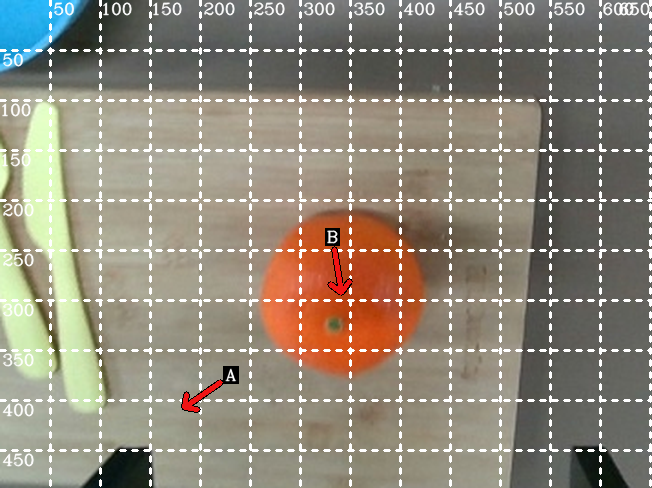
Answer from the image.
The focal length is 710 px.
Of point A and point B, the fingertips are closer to point B.
